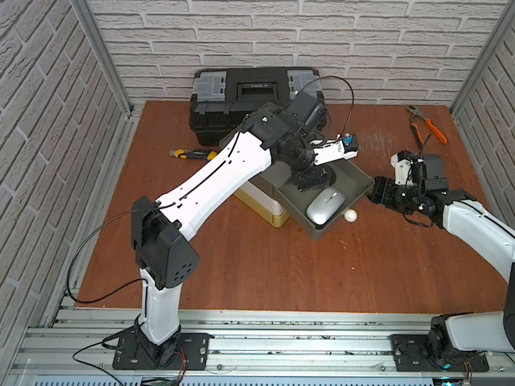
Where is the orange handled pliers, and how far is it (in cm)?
(414, 116), 120.7 cm
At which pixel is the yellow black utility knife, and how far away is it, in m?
(182, 154), 1.087 m
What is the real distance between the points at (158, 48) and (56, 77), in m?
0.31
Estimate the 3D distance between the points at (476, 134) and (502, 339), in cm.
79.4
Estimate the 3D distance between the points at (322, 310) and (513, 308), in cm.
45.0
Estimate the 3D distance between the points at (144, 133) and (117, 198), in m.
0.25
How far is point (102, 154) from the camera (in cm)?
111.6
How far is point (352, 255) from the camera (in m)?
0.91
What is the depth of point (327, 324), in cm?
82.1
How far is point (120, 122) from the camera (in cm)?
124.3
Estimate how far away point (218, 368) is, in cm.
73.9
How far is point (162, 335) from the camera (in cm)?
62.7
